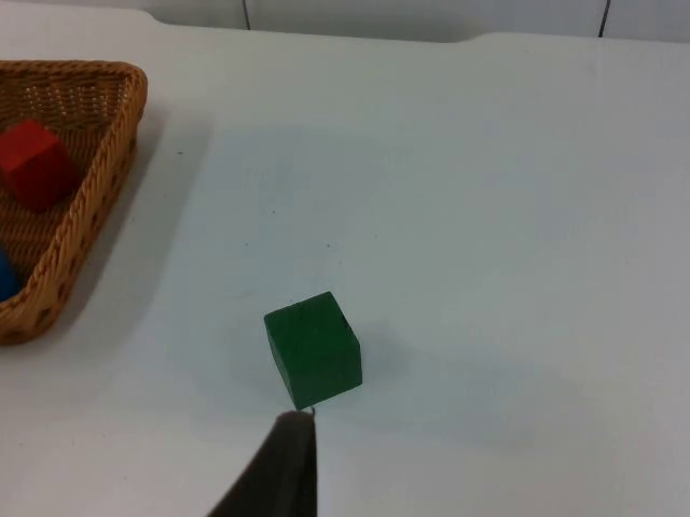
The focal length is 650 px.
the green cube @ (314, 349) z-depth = 40.6 centimeters
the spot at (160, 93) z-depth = 68.0 centimeters
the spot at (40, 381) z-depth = 46.3 centimeters
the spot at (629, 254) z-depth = 50.5 centimeters
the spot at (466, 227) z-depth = 53.3 centimeters
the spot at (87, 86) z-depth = 60.7 centimeters
